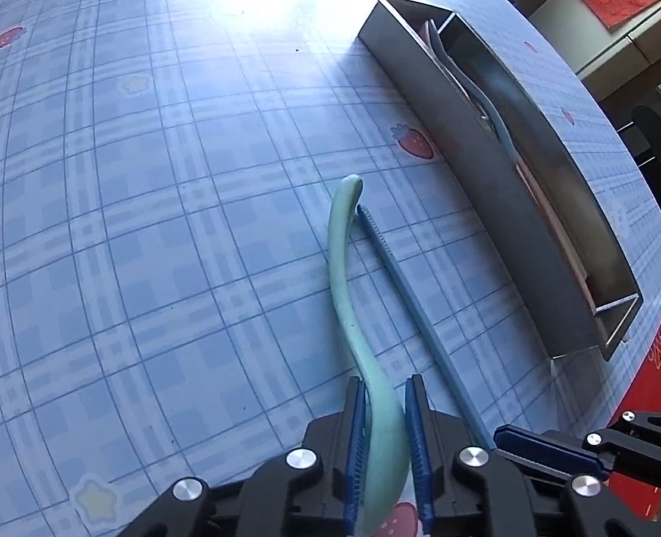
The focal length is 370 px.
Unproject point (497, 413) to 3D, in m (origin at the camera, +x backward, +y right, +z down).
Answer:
(-0.160, 0.083, 0.073)

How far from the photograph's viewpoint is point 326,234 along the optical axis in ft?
0.540

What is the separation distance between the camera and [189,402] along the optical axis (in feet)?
0.388

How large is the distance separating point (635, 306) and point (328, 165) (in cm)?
21.9

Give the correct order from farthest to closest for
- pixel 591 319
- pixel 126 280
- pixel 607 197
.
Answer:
pixel 607 197 > pixel 591 319 > pixel 126 280

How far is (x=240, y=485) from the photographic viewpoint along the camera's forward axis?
7.4 centimetres

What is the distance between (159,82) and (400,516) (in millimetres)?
240

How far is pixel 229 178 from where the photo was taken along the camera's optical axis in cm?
15.8

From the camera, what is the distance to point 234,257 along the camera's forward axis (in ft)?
0.477

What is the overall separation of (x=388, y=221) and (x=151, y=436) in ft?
0.469

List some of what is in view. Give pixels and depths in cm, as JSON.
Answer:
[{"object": "tray", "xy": [479, 168], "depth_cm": 19.4}, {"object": "mint-green spoon", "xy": [338, 277], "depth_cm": 14.7}, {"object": "light-blue chopstick", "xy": [413, 299], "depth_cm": 16.5}]

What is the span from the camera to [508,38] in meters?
0.387

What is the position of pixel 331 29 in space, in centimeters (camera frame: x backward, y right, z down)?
(-23.4, -0.6, -18.0)

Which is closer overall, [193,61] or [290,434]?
[290,434]

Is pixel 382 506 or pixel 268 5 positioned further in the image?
pixel 268 5

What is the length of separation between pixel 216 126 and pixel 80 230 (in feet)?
0.265

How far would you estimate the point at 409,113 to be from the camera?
0.730 ft

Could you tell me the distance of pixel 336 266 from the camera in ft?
0.489
